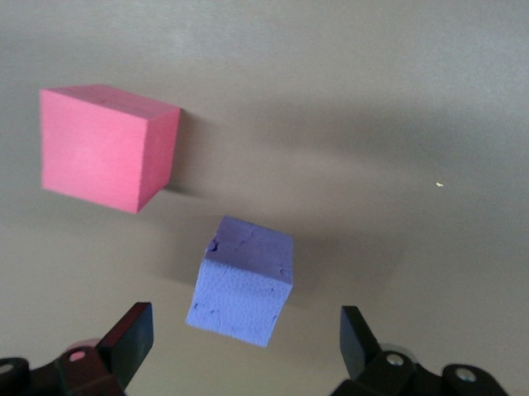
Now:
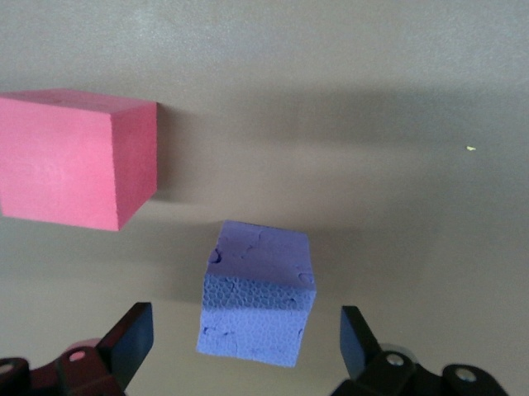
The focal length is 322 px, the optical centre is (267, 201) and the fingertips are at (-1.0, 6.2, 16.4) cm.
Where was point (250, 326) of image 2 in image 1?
[234, 307]
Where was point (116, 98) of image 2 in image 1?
[147, 101]
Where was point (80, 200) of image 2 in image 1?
[109, 184]
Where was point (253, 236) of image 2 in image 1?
[246, 232]
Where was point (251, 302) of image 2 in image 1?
[238, 287]
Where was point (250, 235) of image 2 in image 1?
[244, 231]
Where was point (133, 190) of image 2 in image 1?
[152, 181]
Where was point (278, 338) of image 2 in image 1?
[256, 321]
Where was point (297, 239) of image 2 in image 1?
[283, 240]
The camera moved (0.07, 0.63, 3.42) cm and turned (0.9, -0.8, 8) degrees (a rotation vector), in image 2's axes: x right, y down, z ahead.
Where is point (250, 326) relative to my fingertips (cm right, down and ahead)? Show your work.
Match in image 1: (234, 307)
Lens distortion: small
Without the rotation = (234, 307) rotated by (-0.9, 0.8, -8) degrees = (254, 316)
Parallax in y = 316 - 326 = -10 px
Pixels from centre = 316 - 201 = 115 px
Depth = (focal length · move down - pixels from centre · move ahead) / parallax = (322 · 0.63 - 115 · 3.42) / (-10) = (202.86 - 393.3) / (-10) = -190.44 / (-10) = 19.0 cm
Right of the camera = (x - centre x) · depth / focal length = (250 - 267) · 19.0 / 322 = -1.0 cm
Down from the camera = (y - centre y) · depth / focal length = (326 - 201) · 19.0 / 322 = 7.4 cm
From the fingertips = (right, down, depth) - fingertips = (-1.0, 7.4, 19.0) - (-1.0, 6.2, 16.4) = (0.0, 1.2, 2.6) cm
Would closing now pinch that exact spot? no
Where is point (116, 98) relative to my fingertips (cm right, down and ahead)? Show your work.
Match in image 1: (147, 101)
Lens distortion: small
Without the rotation = (147, 101) rotated by (-0.9, 0.8, -8) degrees = (140, 124)
Parallax in y = 124 - 98 = 26 px
Pixels from centre = 124 - 201 = -77 px
Depth = (focal length · move down - pixels from centre · move ahead) / parallax = (322 · 0.63 - (-77) · 3.42) / 26 = (202.86 - (-263.34)) / 26 = 466.2 / 26 = 17.9 cm
Right of the camera = (x - centre x) · depth / focal length = (116 - 267) · 17.9 / 322 = -8.4 cm
Down from the camera = (y - centre y) · depth / focal length = (98 - 201) · 17.9 / 322 = -5.7 cm
From the fingertips = (right, down, depth) - fingertips = (-8.4, -5.7, 17.9) - (-1.0, 6.2, 16.4) = (-7.4, -11.9, 1.5) cm
Would closing now pinch that exact spot? no
